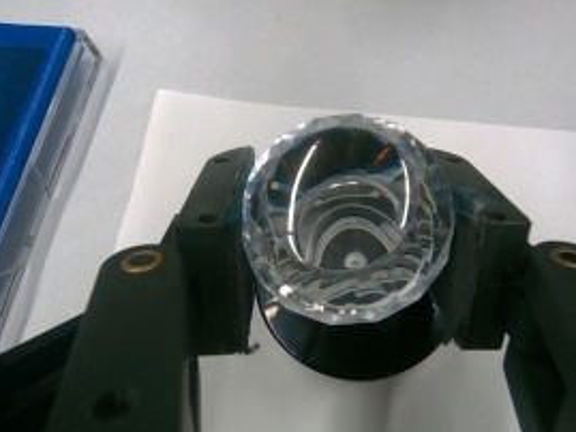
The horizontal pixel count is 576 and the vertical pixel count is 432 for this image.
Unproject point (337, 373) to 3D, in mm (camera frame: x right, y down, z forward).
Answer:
(11, 34, 98)

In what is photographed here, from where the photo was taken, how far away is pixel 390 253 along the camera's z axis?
84 mm

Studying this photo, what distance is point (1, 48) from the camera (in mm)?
162

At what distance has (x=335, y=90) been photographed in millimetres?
154

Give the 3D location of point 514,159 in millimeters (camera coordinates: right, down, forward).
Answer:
(69, -17, 137)

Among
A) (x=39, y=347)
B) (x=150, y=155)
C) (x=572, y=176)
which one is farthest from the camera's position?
(x=150, y=155)

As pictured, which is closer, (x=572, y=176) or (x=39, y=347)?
(x=39, y=347)

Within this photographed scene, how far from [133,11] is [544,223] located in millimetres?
162

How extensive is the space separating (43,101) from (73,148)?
1.7 cm

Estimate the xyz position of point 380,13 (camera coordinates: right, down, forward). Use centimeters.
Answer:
(3.2, -7.1, 16.2)

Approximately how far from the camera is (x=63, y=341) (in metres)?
0.07

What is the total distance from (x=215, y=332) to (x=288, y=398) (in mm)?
48

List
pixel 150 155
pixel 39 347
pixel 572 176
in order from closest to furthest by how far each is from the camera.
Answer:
pixel 39 347 < pixel 572 176 < pixel 150 155

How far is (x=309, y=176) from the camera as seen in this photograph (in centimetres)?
9.1

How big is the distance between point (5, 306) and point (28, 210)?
1.17 inches

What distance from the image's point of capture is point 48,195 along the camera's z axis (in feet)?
0.51

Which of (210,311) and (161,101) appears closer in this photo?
(210,311)

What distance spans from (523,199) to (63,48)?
0.15m

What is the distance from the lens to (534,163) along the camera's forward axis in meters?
0.14

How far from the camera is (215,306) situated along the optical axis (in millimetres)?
85

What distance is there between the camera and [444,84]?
149mm

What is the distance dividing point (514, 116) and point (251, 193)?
0.319 ft

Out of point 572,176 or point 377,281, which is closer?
point 377,281
